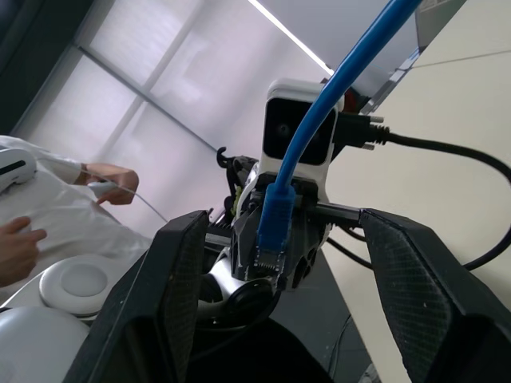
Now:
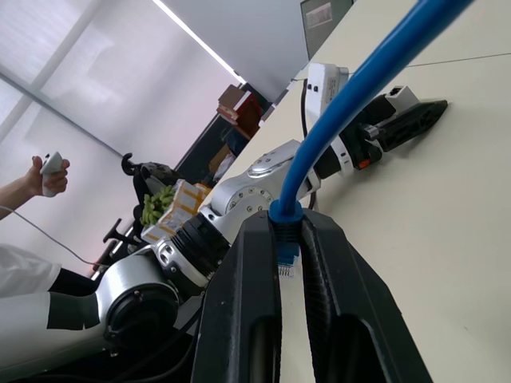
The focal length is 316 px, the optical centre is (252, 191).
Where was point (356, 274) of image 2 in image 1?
on the gripper
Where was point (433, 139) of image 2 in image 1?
out of view
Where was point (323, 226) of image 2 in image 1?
on the gripper
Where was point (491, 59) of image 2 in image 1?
out of view
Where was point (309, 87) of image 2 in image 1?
moved
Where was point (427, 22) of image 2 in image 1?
on the gripper
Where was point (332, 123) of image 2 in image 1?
on the gripper
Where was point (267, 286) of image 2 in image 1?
on the gripper
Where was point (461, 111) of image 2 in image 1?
out of view
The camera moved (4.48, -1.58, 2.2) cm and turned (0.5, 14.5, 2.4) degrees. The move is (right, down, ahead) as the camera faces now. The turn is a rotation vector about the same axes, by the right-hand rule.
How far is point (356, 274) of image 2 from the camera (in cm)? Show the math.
Match in image 1: it moves with the camera, so can't triangulate
Depth by eye ≈ 6.7 cm
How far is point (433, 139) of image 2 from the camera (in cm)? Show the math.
Match in image 1: out of view, so can't triangulate
Depth by eye ≈ 29.2 cm
